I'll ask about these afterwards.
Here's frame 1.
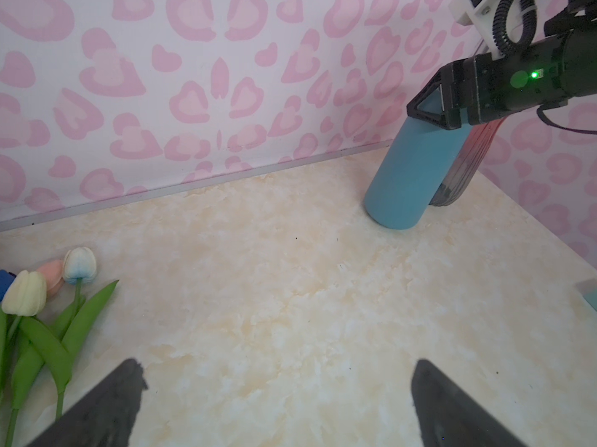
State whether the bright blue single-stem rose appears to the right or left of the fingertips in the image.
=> left
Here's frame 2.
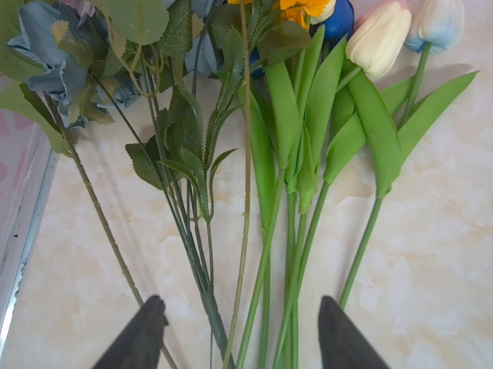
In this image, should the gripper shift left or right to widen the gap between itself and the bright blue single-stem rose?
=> left
